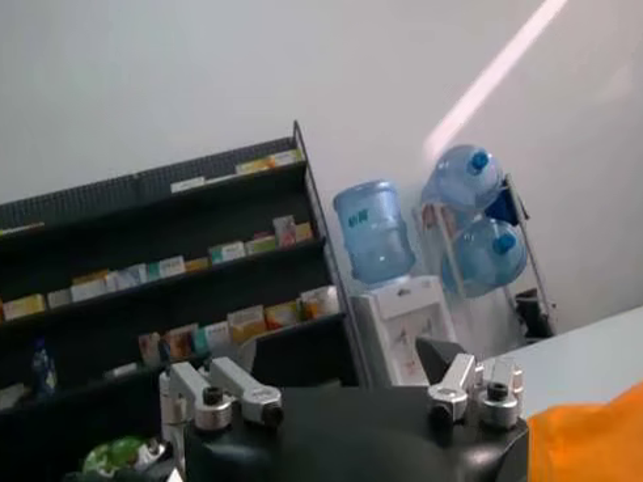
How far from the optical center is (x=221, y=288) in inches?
74.89

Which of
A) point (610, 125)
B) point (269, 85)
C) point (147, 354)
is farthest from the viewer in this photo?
point (610, 125)

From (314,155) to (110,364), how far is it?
4.231 feet

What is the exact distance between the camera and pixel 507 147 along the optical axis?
7.079 ft

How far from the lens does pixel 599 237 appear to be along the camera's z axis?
2192mm

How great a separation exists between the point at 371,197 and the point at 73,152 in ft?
4.30

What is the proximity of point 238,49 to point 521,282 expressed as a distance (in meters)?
1.75

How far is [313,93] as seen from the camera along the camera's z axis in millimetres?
2039

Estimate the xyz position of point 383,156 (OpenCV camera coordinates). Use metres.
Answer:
(0.294, -0.403, 2.063)

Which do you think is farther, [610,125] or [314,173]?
[610,125]

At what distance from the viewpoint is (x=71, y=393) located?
157.3 cm

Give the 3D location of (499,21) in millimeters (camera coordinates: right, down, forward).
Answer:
(908, -1117, 2187)

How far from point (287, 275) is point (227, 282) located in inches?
10.55

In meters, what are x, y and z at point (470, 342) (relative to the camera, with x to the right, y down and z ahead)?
(0.714, 0.485, 2.050)

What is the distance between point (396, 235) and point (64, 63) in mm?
1635

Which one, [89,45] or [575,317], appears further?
[575,317]

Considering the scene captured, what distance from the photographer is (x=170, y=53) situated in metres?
1.96

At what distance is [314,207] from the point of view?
1.92m

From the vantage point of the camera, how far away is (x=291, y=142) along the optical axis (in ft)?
6.48

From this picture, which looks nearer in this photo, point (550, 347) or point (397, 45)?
point (550, 347)

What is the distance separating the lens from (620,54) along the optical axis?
2269 millimetres

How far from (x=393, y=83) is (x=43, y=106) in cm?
159.3

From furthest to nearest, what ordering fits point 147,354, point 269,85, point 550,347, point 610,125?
point 610,125, point 269,85, point 147,354, point 550,347
